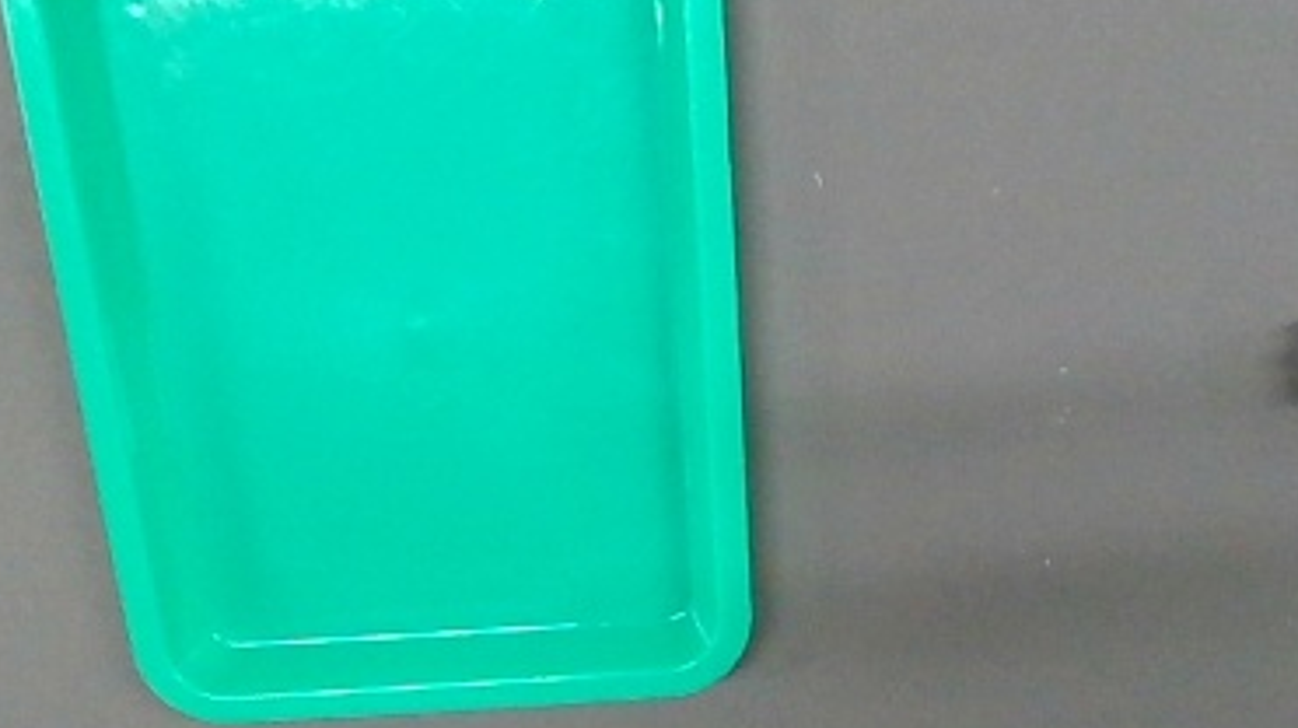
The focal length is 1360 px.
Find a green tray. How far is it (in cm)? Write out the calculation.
Position in the image: (379, 138)
Endpoints: (64, 314), (731, 275)
Apparent span = √((731 − 64)² + (314 − 275)²) = 668 px
True span ≈ 26.0 cm
Depth = focal length × true span ÷ apparent span = 1360 × 26.0 ÷ 668 = 52.9 cm
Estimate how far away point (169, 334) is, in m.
0.556
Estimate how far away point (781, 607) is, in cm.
60.1
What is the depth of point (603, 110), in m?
0.532
